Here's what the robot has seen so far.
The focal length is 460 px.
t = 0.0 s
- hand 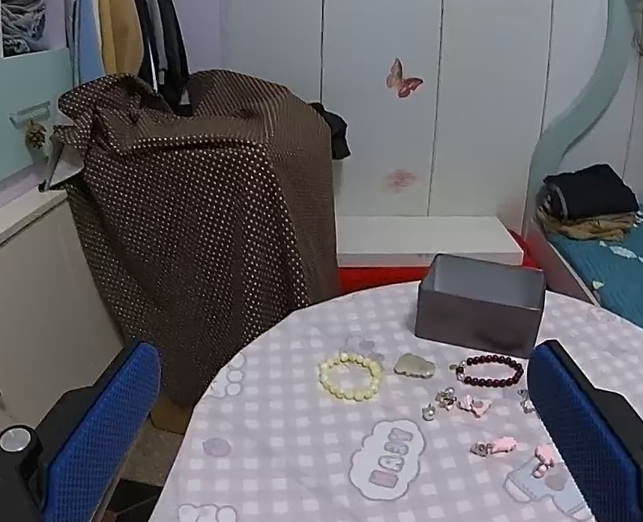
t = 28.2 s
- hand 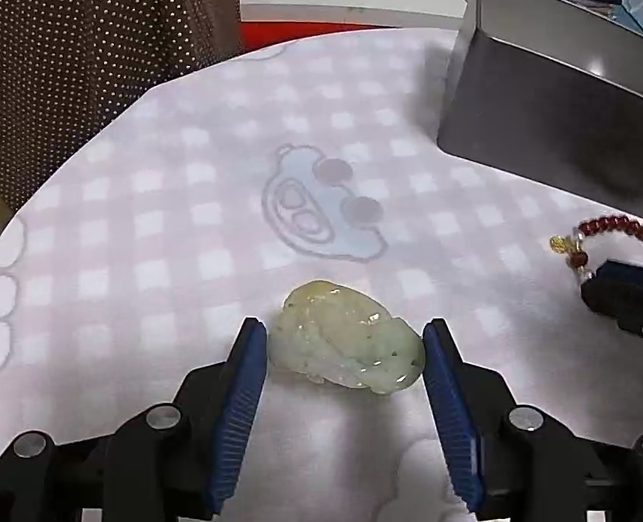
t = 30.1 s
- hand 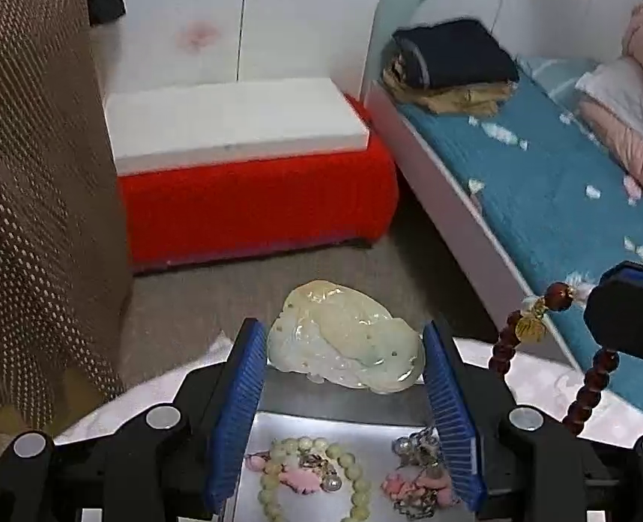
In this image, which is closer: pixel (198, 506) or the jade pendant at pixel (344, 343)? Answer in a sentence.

Pixel (198, 506) and the jade pendant at pixel (344, 343) differ in depth, and the closer of them is pixel (198, 506).

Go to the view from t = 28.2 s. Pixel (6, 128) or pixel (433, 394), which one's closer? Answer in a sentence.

Comparing pixel (433, 394) with pixel (6, 128), the nearer to the camera is pixel (433, 394).

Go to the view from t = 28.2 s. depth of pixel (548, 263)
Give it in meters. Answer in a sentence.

Measured from the camera, pixel (548, 263) is 0.186 m away.

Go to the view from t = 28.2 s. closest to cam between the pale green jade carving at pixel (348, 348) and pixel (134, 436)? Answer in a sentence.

The pale green jade carving at pixel (348, 348) and pixel (134, 436) differ in depth, and the closer of them is pixel (134, 436).

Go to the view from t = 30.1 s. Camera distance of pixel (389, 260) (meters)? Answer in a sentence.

Pixel (389, 260) has a depth from the camera of 1.319 m.

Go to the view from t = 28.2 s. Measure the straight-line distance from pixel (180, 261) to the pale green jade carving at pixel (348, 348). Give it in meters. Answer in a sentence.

In the real scene, pixel (180, 261) and the pale green jade carving at pixel (348, 348) are separated by 0.082 m, point to point.

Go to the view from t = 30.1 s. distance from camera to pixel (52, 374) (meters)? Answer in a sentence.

The distance between the lens and pixel (52, 374) is 0.590 m.

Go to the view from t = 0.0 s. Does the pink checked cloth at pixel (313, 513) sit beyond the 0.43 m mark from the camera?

no

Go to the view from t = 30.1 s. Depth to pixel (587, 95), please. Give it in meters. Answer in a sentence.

From where the picture was taken, pixel (587, 95) is about 1.111 m away.

